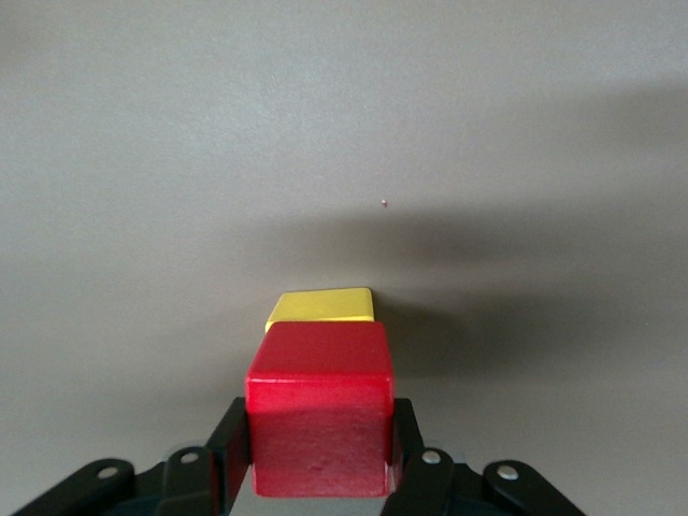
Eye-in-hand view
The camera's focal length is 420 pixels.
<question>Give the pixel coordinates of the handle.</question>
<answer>no handle in this image</answer>
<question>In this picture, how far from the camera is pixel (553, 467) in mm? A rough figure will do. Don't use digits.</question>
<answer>two hundred fifty-seven millimetres</answer>
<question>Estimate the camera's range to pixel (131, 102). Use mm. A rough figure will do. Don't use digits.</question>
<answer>two hundred nine millimetres</answer>
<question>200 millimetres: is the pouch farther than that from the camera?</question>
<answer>no pouch in this image</answer>
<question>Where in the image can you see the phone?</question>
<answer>can't see any phone</answer>
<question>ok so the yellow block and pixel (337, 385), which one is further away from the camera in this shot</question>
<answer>the yellow block</answer>
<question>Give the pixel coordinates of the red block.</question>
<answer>(320, 407)</answer>
